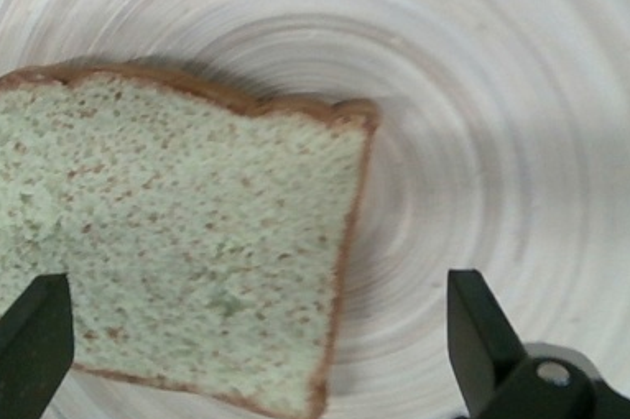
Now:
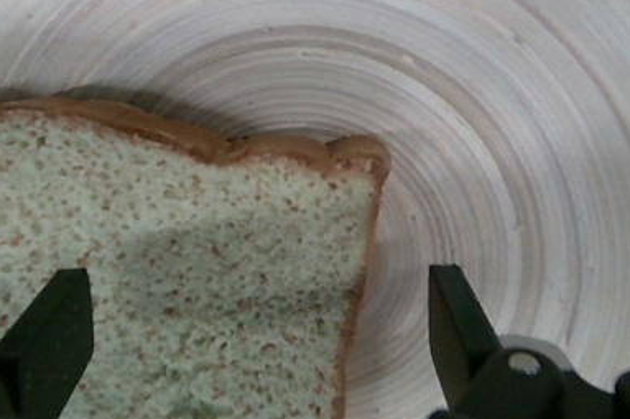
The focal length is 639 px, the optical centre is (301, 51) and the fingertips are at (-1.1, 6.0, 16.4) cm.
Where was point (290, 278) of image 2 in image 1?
[301, 204]
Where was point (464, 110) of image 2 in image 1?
[439, 81]
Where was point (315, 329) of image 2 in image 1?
[319, 244]
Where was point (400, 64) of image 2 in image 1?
[390, 45]
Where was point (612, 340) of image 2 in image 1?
[552, 263]
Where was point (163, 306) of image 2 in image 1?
[205, 222]
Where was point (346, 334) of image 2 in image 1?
[342, 248]
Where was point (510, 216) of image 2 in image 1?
[475, 165]
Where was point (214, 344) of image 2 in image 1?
[243, 252]
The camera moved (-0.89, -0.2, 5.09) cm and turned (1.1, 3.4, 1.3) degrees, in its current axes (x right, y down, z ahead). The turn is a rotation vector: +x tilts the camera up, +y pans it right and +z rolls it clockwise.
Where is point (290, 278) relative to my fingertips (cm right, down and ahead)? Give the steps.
Same point in image 1: (301, 204)
Lens distortion: small
Corrected for the turn = (301, 204) rotated by (-1.1, -3.4, -1.3) degrees = (267, 218)
Parallax in y = 218 - 278 = -60 px
Pixels from centre = 218 - 51 = 167 px
Depth = (focal length * move down - pixels from centre * move ahead) / parallax = (639 * (-0.2) - 167 * 5.09) / (-60) = (-127.8 - 850.03) / (-60) = -977.83 / (-60) = 16.3 cm
Right of the camera = (x - centre x) * depth / focal length = (290 - 301) * 16.3 / 639 = -0.3 cm
Down from the camera = (y - centre y) * depth / focal length = (278 - 51) * 16.3 / 639 = 5.8 cm
Offset = (right, down, depth) - fingertips = (-0.3, 5.8, 16.3) - (-1.1, 6.0, 16.4) = (0.8, -0.2, -0.1) cm
Between the fingers? yes
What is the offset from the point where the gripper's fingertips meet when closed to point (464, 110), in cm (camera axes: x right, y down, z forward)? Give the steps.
Same point in image 1: (439, 81)
Lens distortion: small
Corrected for the turn = (439, 81) rotated by (-1.1, -3.4, -1.3) degrees = (401, 90)
Parallax in x = 401 - 464 = -63 px
Pixels from centre = 401 - 301 = 100 px
Depth = (focal length * move right - pixels from centre * move ahead) / parallax = (639 * (-0.89) - 100 * 5.09) / (-63) = (-568.71 - 509) / (-63) = -1077.71 / (-63) = 17.1 cm
Right of the camera = (x - centre x) * depth / focal length = (464 - 301) * 17.1 / 639 = 4.4 cm
Down from the camera = (y - centre y) * depth / focal length = (110 - 51) * 17.1 / 639 = 1.6 cm
Offset = (right, down, depth) - fingertips = (4.4, 1.6, 17.1) - (-1.1, 6.0, 16.4) = (5.5, -4.4, 0.7) cm
Between the fingers? no
